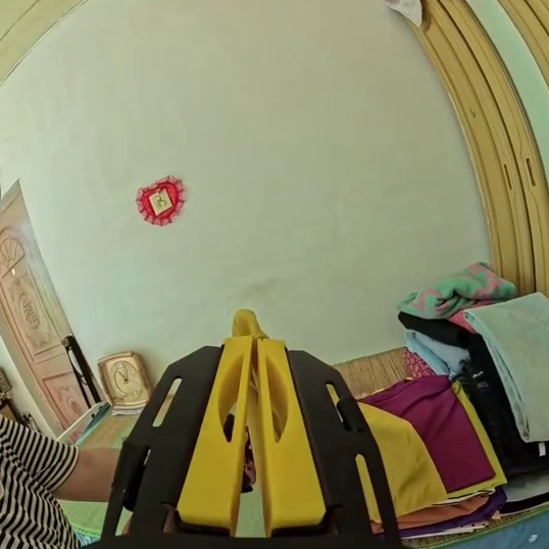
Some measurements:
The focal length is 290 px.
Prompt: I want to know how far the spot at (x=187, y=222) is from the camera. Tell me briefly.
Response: From the lens, the spot at (x=187, y=222) is about 1.25 metres away.

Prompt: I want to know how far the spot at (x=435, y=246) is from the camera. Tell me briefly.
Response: From the lens, the spot at (x=435, y=246) is about 1.13 metres away.

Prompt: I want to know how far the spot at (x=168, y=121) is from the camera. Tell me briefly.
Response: From the lens, the spot at (x=168, y=121) is about 1.20 metres away.

